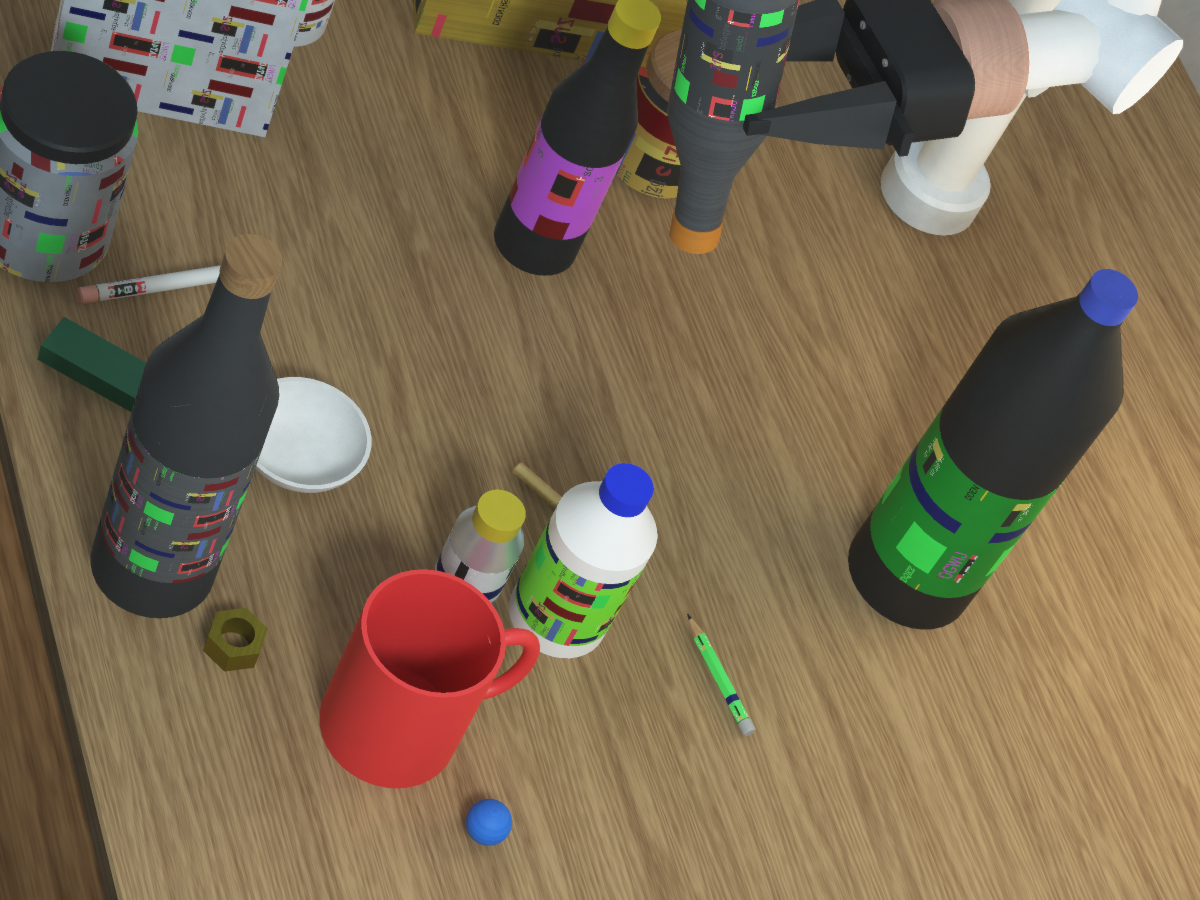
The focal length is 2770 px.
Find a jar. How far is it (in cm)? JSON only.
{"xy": [62, 163], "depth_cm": 168.2}
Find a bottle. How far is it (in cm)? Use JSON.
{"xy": [586, 562], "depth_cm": 164.6}
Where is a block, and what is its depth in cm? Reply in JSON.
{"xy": [93, 362], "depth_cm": 173.0}
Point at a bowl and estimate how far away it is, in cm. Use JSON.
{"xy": [314, 438], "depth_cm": 176.2}
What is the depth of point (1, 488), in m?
2.689
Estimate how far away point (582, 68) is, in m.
1.788
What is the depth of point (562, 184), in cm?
183.1
